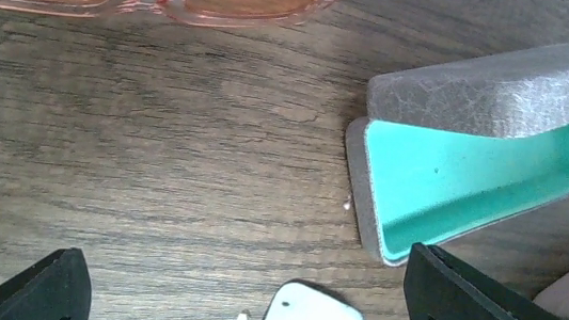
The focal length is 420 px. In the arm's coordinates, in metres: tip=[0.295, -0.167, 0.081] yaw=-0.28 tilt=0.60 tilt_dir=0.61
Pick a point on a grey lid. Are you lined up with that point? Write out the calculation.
Grey lid: pixel (520, 94)
Going straight down, the gripper lands at: (174, 213)
Gap right in the image ≈ 0.079 m
Gap up in the image ≈ 0.040 m
Image right, in the arm's axes = (cos(yaw), sin(yaw)) = (cos(-0.28), sin(-0.28)) = (0.961, -0.276)
Image up, in the arm's axes = (-sin(yaw), cos(yaw)) = (0.276, 0.961)
Move = gap right * image right + gap up * image up = 0.079 * (0.961, -0.276) + 0.040 * (0.276, 0.961) = (0.087, 0.017) m
Goal = tip + move = (0.295, -0.167) + (0.087, 0.017) = (0.382, -0.150) m
Length of the move = sqrt(0.087^2 + 0.017^2) = 0.089 m
Lined up (within 0.02 m)? 0.089 >= 0.02, so no
